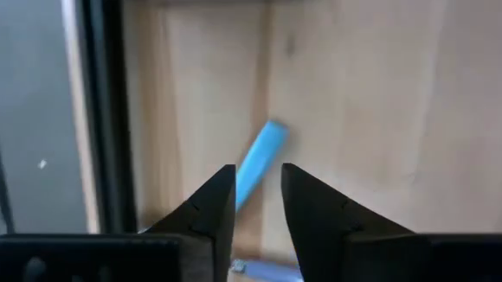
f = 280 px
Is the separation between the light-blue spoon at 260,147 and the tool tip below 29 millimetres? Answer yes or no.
No.
